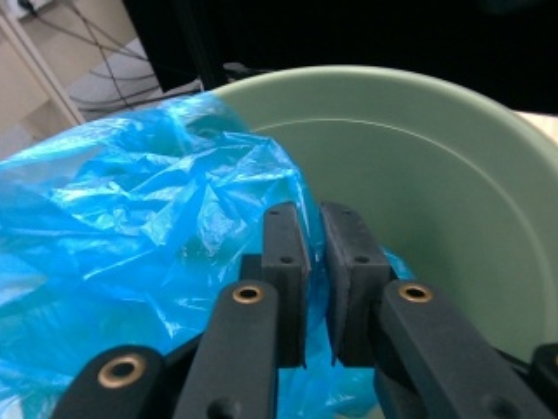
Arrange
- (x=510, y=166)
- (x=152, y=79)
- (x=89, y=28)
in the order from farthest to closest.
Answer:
(x=152, y=79), (x=89, y=28), (x=510, y=166)

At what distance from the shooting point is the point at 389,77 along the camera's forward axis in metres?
0.195

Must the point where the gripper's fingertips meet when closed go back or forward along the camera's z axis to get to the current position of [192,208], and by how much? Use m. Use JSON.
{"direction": "forward", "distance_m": 0.038}

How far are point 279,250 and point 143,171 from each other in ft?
0.346

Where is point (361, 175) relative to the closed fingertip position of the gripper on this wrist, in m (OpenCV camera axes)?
(0.042, -0.028, 0.124)

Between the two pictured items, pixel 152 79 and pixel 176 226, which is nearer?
pixel 176 226

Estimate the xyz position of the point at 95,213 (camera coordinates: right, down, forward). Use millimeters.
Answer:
(-76, 2, 154)

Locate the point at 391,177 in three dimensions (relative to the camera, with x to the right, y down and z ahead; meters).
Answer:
(0.068, -0.020, 0.228)

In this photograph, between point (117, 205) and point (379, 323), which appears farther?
point (117, 205)

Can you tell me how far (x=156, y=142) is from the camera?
0.176m

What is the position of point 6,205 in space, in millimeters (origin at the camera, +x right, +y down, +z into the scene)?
(-111, -2, 152)

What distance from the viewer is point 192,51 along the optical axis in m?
1.433

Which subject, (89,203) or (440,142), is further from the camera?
(440,142)

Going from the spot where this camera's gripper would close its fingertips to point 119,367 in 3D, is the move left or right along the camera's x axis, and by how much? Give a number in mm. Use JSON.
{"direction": "left", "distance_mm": 35}

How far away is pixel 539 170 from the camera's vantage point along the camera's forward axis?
0.497 feet

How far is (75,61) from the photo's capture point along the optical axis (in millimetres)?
1420

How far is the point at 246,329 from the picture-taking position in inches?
2.43

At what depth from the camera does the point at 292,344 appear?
0.083 metres

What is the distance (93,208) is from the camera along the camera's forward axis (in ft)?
0.513

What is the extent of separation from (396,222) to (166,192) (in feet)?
0.491

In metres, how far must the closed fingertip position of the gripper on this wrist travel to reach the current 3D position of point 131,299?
0.071

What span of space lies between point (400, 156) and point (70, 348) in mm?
184

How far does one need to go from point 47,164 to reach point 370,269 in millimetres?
157

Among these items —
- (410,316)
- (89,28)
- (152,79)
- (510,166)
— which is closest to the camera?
(410,316)

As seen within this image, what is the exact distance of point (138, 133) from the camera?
0.578 ft

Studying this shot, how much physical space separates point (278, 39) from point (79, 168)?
128.3cm
